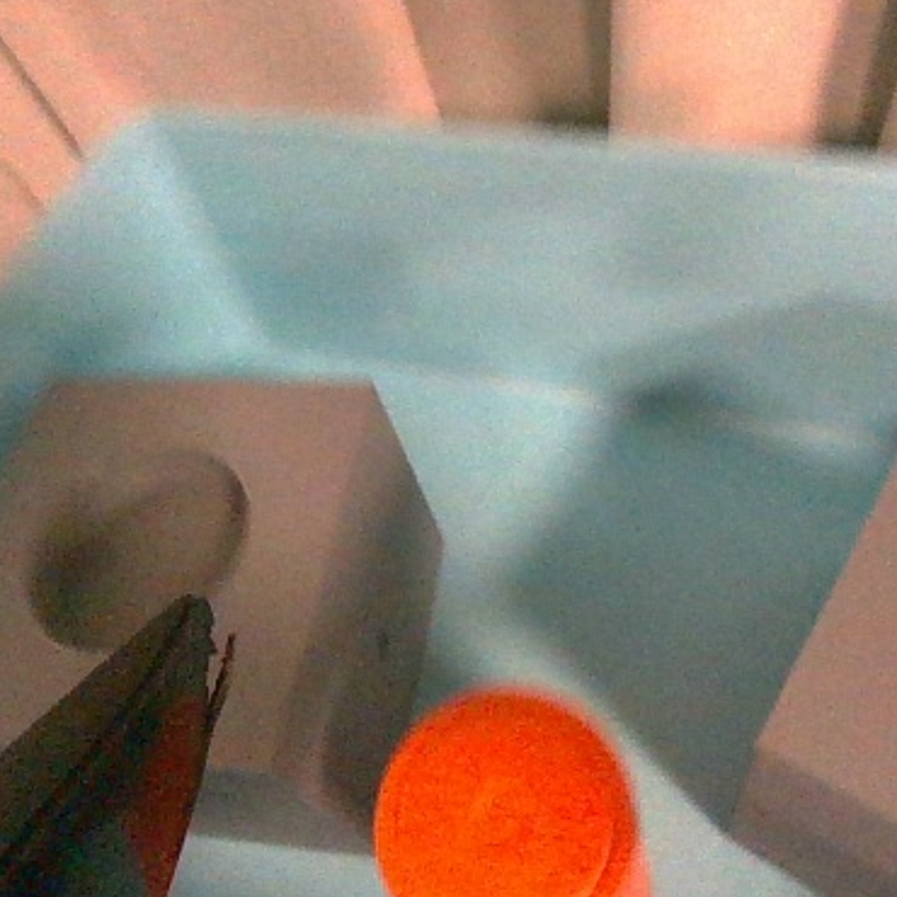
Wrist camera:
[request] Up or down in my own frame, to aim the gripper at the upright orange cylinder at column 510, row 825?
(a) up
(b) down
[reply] b
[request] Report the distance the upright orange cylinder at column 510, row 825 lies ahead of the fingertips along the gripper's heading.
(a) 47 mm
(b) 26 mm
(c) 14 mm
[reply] b
